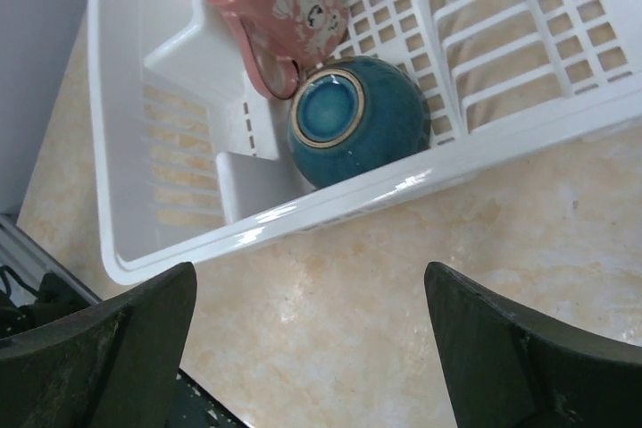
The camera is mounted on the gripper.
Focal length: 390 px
[request] Panning which way, right or left, would be sensible if you want the dish rack near column 539, row 73 centred in the shot?
a. left
b. right
[reply] b. right
[request] Should the camera pan right to bring the dish rack near column 539, row 73 to the centre of the shot?
a. no
b. yes
[reply] b. yes
